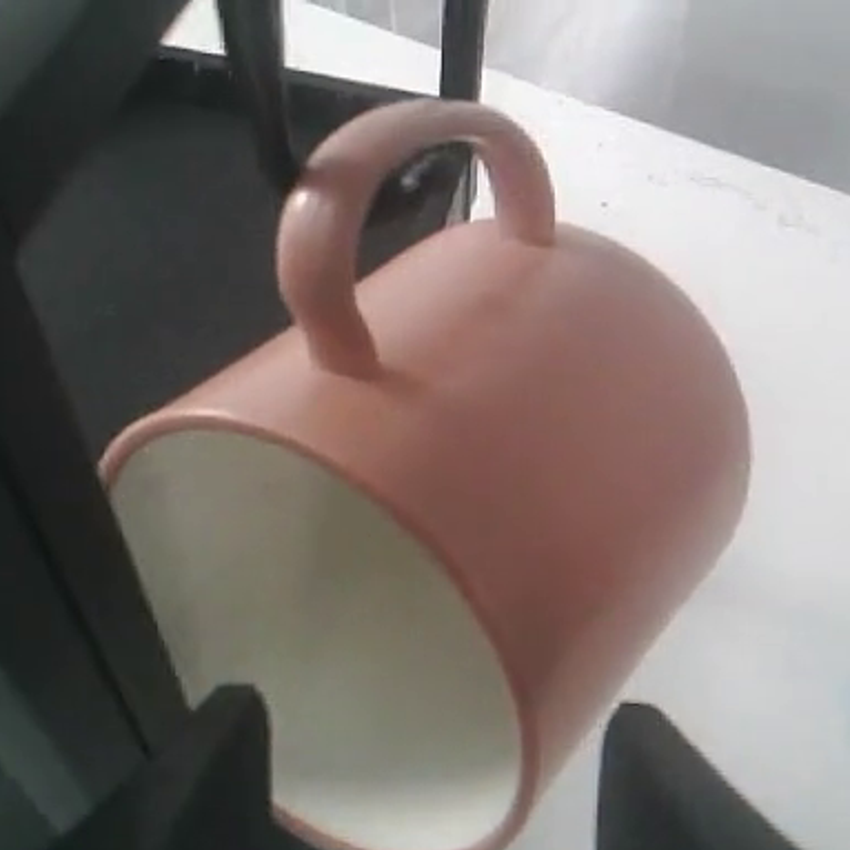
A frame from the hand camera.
In the wrist view, the vertical jog that puts the tool tip in line with the pink mug at (511, 469) is 0.020 metres up.
The distance from the camera to the pink mug at (511, 469) comes out to 0.157 metres.
The TCP must translate sideways to align with the pink mug at (511, 469), by 0.011 metres right.
